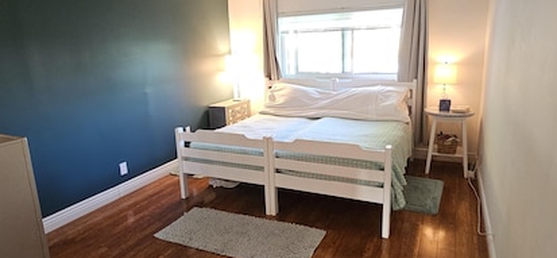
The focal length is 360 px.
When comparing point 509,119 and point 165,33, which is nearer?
point 509,119

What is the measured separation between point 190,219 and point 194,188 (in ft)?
2.26

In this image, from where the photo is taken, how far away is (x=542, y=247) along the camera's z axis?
3.78ft

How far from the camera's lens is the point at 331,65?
4543mm

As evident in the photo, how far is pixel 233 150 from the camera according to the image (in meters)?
3.02

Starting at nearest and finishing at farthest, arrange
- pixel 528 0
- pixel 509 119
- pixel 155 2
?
pixel 528 0 → pixel 509 119 → pixel 155 2

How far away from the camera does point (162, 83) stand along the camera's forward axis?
12.8ft

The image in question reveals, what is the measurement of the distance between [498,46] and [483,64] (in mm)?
1205

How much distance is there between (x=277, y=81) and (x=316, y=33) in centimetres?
80

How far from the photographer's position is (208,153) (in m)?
3.10

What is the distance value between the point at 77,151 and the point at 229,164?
4.33 feet

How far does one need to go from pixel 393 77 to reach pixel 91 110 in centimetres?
322

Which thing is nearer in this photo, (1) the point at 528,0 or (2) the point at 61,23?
(1) the point at 528,0

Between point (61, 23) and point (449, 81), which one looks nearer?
point (61, 23)

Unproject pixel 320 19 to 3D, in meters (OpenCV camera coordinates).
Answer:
(0.53, -1.38, 4.46)

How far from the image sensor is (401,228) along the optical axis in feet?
8.87

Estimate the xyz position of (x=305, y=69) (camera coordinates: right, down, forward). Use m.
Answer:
(0.36, -0.80, 4.73)

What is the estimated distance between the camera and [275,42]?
462 centimetres

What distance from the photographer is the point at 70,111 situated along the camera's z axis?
3.00m

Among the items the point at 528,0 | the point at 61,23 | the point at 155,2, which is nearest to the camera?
the point at 528,0

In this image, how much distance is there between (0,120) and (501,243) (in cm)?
331

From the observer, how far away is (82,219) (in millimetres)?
3034

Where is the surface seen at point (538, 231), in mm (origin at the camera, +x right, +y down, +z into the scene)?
(886, 348, 1214)
